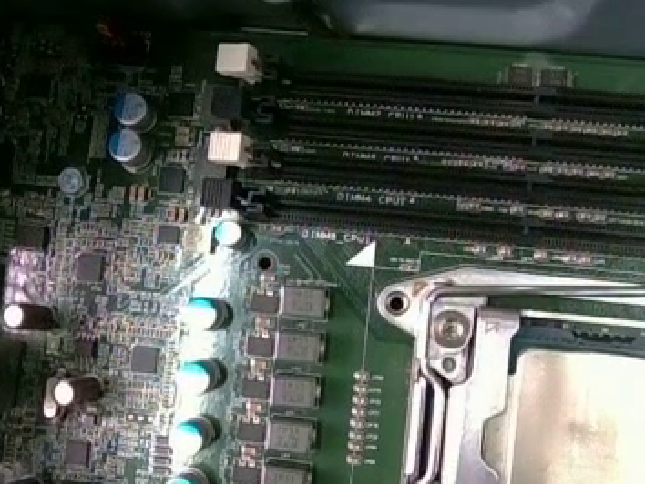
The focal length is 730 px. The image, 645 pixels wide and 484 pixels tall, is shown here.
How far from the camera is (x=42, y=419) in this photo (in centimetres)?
17.4

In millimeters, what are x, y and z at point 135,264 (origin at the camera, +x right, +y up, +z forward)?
(-45, -6, 176)

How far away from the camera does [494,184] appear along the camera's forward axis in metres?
0.17

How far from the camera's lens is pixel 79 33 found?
0.18 meters

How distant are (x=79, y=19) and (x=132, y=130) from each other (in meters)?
0.04

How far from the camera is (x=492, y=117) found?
171mm

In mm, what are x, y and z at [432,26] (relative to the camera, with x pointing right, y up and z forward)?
(26, 51, 173)

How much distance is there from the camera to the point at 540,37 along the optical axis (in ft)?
0.56

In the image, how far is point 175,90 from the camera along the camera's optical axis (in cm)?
18.0

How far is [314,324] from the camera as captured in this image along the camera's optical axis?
6.66 inches

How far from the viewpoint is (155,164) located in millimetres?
178

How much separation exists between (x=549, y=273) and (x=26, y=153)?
0.428 feet

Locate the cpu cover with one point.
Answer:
[465, 426]

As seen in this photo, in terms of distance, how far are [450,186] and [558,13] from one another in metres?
0.04

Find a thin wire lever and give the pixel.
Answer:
(565,292)

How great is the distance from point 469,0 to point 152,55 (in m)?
0.08
